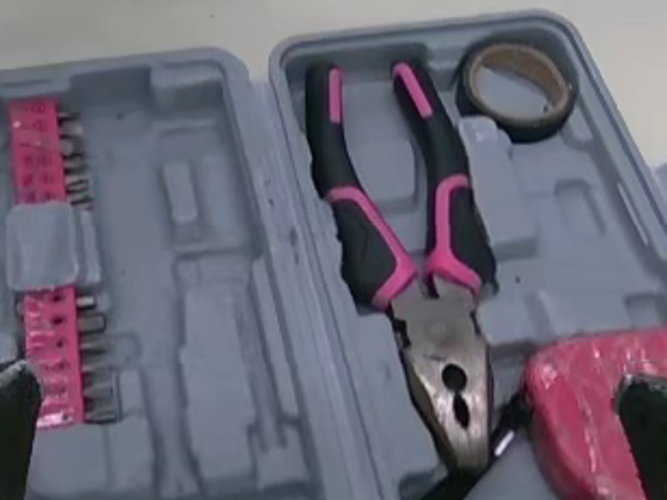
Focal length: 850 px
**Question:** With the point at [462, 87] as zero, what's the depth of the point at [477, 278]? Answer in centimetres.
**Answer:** -4.6cm

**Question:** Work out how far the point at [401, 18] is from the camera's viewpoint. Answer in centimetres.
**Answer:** 34.4cm

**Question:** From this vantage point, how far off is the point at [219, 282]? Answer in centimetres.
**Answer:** 26.2cm

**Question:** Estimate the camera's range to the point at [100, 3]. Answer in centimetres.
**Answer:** 33.5cm

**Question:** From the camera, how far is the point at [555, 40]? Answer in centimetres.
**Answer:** 32.3cm

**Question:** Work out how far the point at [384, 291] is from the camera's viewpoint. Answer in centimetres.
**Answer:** 26.2cm

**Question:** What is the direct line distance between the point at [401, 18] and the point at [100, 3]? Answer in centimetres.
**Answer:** 11.7cm

